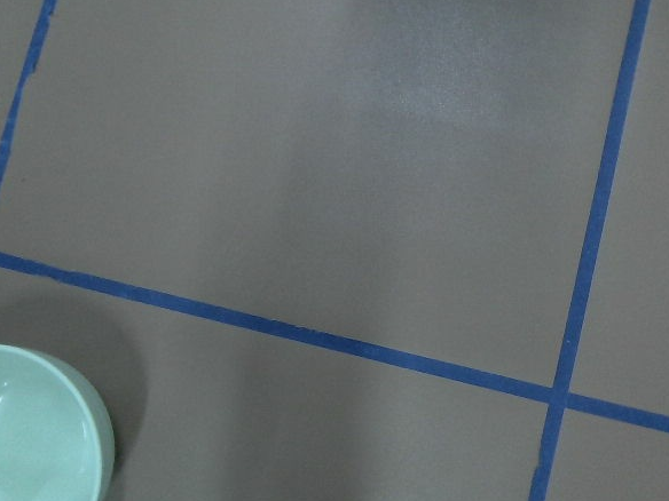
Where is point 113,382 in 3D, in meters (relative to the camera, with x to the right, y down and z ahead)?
(-0.147, 0.088, 0.356)

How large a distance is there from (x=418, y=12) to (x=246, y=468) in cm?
32.6

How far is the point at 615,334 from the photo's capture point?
33.4 centimetres

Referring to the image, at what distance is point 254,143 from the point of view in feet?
1.187

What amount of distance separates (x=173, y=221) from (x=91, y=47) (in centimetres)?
14.0

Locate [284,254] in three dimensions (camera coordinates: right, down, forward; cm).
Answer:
(-3.3, 0.3, 35.4)

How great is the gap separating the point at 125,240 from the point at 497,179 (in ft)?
0.832

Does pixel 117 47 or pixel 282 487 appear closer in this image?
pixel 282 487

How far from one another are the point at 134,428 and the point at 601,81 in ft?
1.265

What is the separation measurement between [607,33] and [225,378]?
1.127 feet

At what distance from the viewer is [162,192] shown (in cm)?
36.4

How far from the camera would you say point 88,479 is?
0.341m

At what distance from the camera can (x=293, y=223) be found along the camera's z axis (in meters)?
0.355

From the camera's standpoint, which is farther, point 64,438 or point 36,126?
point 36,126

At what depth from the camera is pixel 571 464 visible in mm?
330

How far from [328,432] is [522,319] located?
14.5cm

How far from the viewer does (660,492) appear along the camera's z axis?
0.325 meters

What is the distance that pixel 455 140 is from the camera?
1.154 ft

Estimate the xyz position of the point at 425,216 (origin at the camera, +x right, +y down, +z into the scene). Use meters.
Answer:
(0.060, -0.022, 0.349)

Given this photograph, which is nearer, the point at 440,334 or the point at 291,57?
the point at 440,334

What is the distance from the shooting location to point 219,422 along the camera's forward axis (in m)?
0.348
